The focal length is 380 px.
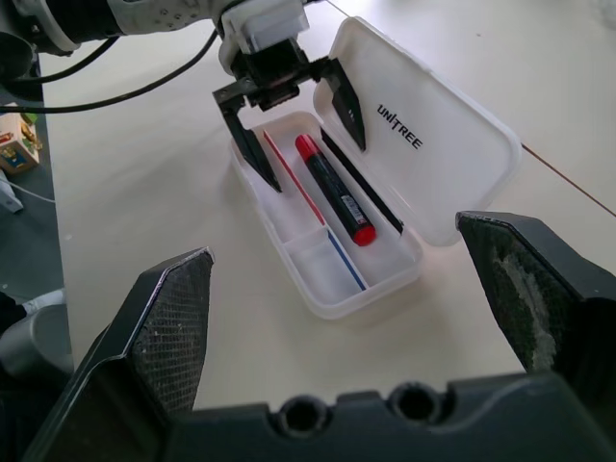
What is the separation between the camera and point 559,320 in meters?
0.06

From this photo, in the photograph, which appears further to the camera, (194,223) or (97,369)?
(194,223)

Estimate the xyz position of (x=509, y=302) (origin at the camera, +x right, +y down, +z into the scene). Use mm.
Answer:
(43, 15, 80)

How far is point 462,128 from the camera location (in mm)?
231

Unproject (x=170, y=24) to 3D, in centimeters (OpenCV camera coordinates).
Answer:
(-9.9, -15.4, 28.2)

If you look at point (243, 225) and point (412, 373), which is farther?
point (243, 225)

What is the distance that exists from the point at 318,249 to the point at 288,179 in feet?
0.24

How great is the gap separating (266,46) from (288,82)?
1.49 inches

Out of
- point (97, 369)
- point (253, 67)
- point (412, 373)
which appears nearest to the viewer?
point (97, 369)

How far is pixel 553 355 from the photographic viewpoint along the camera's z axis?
0.07 m

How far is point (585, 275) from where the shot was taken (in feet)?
0.20

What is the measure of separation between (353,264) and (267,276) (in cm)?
6.1

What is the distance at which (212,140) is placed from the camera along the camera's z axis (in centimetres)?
35.1

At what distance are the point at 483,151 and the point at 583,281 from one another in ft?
0.59

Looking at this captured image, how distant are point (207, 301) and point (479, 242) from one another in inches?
2.72

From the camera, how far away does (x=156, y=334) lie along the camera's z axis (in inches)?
2.72

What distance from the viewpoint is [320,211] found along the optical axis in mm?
296

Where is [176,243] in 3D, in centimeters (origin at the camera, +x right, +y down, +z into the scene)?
(-9.6, 1.0, 28.6)

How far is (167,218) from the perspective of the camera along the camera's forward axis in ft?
0.99

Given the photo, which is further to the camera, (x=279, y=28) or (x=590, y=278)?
(x=279, y=28)

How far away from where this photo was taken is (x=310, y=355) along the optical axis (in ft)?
0.76

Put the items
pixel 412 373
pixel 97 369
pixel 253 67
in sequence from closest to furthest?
pixel 97 369 < pixel 412 373 < pixel 253 67

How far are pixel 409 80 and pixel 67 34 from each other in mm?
243
